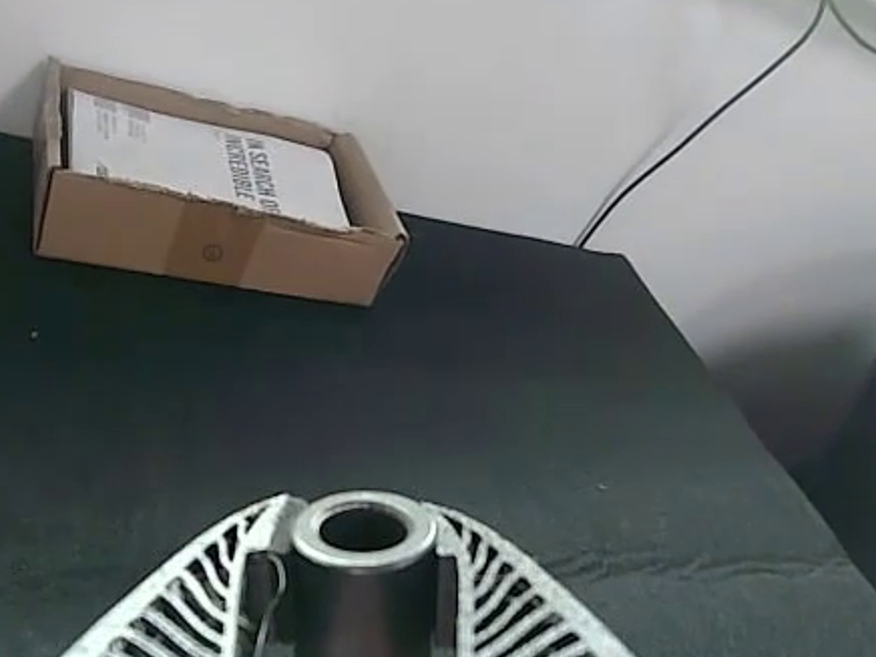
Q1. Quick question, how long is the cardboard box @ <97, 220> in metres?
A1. About 0.189m

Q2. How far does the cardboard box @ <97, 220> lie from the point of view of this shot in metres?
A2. About 0.451m

